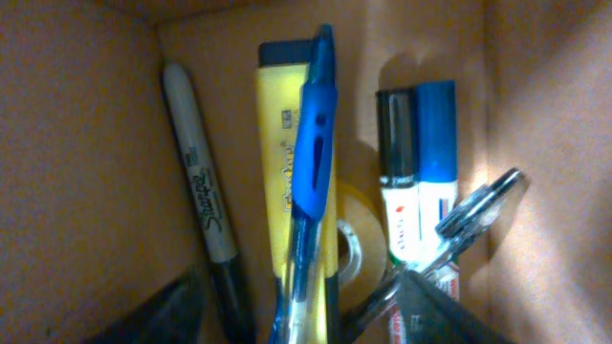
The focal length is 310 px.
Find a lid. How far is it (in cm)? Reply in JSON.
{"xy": [434, 94], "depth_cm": 11.0}
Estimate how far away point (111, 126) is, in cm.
9.8
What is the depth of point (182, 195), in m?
0.133
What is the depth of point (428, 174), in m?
0.116
